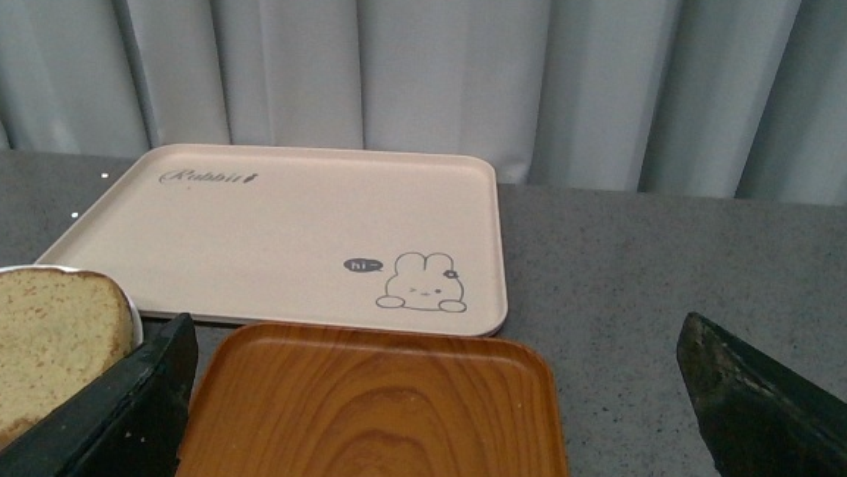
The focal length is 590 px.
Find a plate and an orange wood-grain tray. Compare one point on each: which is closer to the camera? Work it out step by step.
Plate: at (228, 234), depth: about 53.2 cm
Orange wood-grain tray: at (329, 432), depth: about 35.1 cm
Depths: 35.1 < 53.2
Closer to the camera: orange wood-grain tray
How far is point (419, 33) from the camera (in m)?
0.556
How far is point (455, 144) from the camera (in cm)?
61.3
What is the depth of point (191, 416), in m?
0.356
